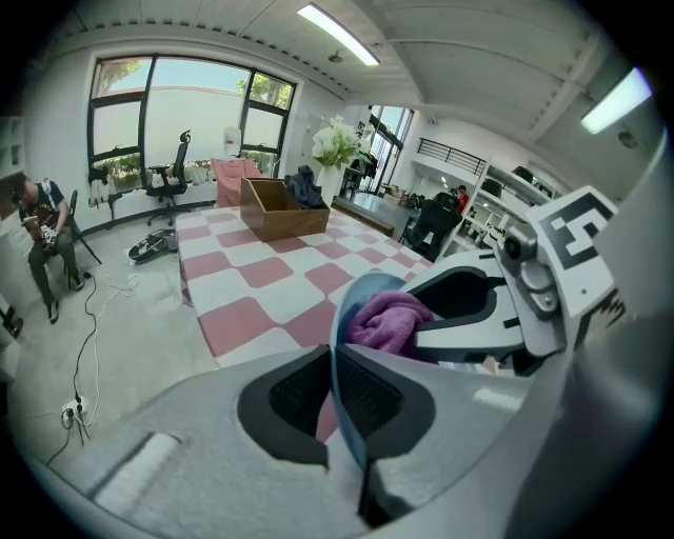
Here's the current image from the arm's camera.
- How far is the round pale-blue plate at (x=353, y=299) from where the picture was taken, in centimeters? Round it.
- approximately 15 cm
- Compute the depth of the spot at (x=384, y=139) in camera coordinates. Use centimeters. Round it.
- approximately 435 cm
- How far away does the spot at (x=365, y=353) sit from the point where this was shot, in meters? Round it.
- approximately 0.09 m
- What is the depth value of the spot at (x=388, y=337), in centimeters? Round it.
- approximately 11 cm
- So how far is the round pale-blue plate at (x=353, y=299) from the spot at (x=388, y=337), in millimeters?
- approximately 55 mm
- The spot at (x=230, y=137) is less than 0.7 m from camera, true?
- no
